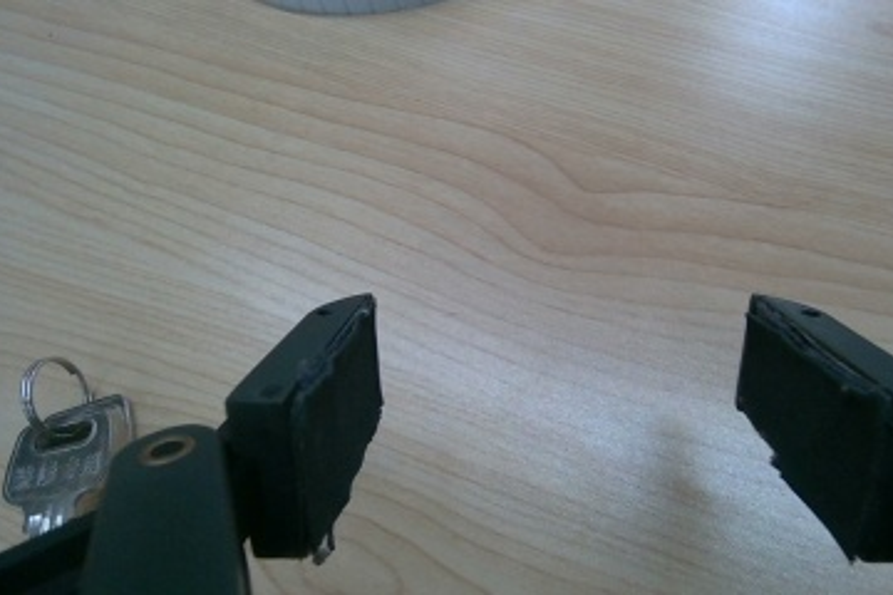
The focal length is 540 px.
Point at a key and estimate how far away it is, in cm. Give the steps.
Position in the image: (58, 457)
Endpoints: (19, 506), (88, 389)
Span in pixels = √((88 − 19)² + (506 − 389)²) = 136 px
True span ≈ 3.2 cm
Depth = focal length × true span / span in pixels = 540 × 3.2 / 136 = 12.7 cm
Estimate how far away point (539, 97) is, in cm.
18.6
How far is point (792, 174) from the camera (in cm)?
16.4
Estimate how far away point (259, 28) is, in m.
0.21
